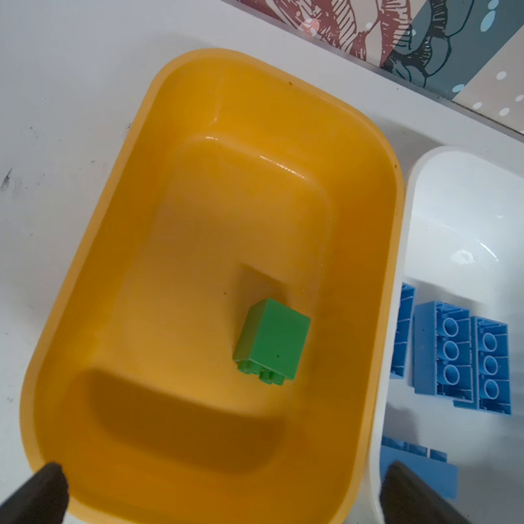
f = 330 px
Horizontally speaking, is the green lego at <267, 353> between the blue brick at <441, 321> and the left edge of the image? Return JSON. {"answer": "yes"}
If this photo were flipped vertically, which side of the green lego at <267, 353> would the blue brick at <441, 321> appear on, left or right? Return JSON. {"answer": "right"}
